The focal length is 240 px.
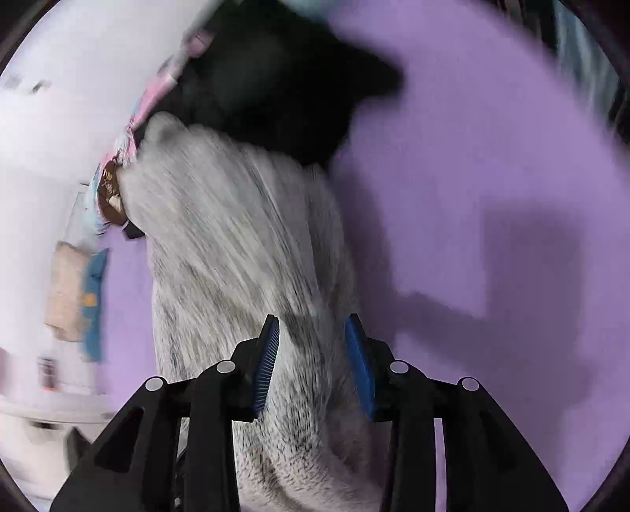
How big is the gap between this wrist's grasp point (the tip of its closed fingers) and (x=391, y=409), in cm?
7.1

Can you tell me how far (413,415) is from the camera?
0.05 m

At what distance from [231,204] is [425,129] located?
196 millimetres

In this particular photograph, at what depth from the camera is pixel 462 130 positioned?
0.17 metres

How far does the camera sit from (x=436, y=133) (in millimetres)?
189

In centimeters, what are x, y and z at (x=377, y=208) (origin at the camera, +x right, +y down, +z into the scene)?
(6.1, -5.2, 21.4)

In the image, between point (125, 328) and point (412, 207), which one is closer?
point (412, 207)

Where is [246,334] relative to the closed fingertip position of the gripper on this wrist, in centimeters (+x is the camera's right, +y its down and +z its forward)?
(-4.9, 1.6, 4.4)

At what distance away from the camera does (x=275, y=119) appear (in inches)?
8.94

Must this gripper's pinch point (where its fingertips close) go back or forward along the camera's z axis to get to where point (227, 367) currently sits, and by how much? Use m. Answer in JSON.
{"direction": "back", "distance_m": 0.053}

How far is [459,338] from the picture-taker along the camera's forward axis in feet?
0.51

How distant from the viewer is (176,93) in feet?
1.42

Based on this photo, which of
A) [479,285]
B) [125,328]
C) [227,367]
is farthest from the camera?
[125,328]

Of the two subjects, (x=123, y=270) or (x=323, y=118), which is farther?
(x=123, y=270)

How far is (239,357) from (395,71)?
0.28 m

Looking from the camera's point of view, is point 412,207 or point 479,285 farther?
point 412,207

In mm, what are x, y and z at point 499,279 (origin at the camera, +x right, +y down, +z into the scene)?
(139, 11, 141)

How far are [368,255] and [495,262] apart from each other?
0.11 metres

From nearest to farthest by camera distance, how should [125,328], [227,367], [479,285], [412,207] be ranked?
[227,367] < [479,285] < [412,207] < [125,328]

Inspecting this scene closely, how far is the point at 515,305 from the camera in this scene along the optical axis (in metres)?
0.13

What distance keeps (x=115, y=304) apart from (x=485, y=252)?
119.8cm

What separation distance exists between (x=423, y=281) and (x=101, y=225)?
1.60m

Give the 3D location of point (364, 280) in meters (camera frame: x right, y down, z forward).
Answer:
(0.047, 0.014, 0.212)

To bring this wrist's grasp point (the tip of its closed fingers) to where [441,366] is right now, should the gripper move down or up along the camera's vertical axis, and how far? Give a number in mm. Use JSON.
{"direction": "down", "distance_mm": 42}

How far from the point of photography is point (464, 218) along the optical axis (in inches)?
6.51

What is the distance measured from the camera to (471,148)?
0.17 meters

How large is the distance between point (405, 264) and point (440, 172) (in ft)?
0.29
